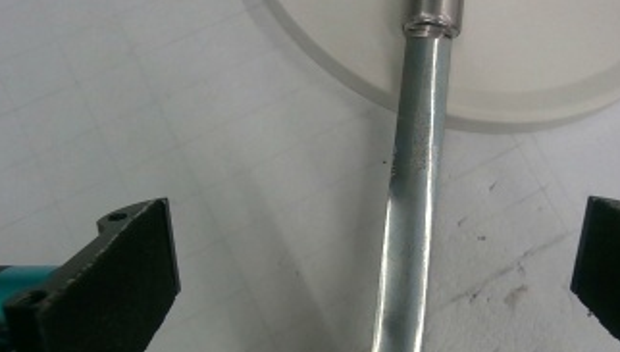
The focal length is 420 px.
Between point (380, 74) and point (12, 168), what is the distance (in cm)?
13.9

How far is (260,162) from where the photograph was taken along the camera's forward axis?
0.159m

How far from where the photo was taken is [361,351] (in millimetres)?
147

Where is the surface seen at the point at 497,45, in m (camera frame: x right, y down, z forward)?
(0.072, -0.050, 0.158)

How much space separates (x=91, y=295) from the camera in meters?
0.066

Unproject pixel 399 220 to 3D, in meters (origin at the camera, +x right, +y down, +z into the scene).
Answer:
(0.031, 0.015, 0.143)

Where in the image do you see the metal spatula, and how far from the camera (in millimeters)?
(411, 245), 141 millimeters

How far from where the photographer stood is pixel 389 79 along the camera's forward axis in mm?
155

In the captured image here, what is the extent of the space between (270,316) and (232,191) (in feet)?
0.157

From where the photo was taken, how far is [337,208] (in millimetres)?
157

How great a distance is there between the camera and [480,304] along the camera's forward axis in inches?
5.96

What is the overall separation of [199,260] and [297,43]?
0.091m

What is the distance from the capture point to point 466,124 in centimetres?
15.9

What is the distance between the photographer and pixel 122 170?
0.158 meters

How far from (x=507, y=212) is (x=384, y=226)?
4.9cm
